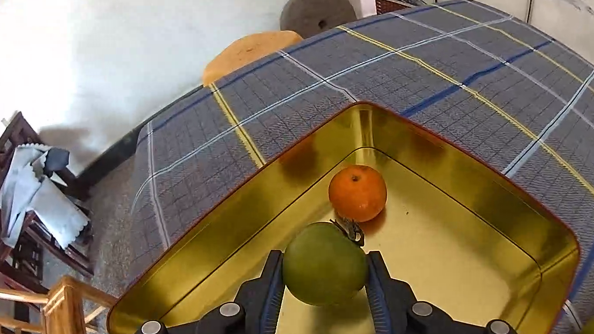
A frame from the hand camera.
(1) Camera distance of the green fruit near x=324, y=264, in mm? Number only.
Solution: 102
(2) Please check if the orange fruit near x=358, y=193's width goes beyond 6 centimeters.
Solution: No
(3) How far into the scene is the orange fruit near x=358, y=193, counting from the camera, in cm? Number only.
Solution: 16.3
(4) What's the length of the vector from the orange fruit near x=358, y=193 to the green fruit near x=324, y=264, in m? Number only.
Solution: 0.070
